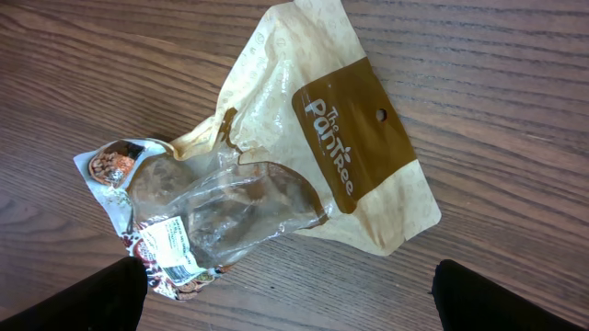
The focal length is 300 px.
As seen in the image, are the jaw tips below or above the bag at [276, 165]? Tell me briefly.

In the image, the jaw tips are below the bag at [276, 165].

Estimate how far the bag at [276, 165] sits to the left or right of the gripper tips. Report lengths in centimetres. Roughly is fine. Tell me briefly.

Something like 1 centimetre to the left.

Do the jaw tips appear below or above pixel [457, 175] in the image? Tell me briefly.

In the image, the jaw tips are below pixel [457, 175].

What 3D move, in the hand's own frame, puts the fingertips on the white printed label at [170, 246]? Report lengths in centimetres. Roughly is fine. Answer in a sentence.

Shift 8 centimetres to the left, 6 centimetres down and 8 centimetres forward.

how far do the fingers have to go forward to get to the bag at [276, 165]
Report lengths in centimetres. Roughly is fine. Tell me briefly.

It's 8 centimetres.

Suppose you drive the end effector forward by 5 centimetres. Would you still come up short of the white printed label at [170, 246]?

yes

